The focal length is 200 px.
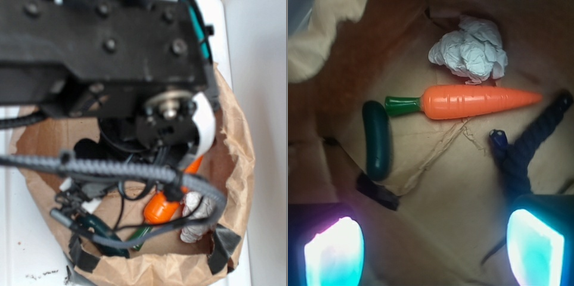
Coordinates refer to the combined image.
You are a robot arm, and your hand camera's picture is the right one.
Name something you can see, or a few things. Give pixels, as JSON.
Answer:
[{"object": "crumpled brown paper bag", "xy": [439, 202]}]

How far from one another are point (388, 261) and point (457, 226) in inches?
2.82

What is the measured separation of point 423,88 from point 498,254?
165 millimetres

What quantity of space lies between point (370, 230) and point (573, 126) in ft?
0.67

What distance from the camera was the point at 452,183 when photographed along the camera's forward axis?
179 millimetres

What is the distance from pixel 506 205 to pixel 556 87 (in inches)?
4.35

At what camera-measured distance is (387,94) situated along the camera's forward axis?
0.18m

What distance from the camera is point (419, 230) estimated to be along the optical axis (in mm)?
176

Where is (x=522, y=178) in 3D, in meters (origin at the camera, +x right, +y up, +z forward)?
(0.076, -0.029, 0.163)

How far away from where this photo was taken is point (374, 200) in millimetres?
178

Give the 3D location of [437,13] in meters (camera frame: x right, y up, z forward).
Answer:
(0.006, 0.103, 0.154)

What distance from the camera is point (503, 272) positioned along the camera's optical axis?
16.9 centimetres

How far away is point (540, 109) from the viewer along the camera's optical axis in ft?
0.57

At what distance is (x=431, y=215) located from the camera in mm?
177

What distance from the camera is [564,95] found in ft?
0.53
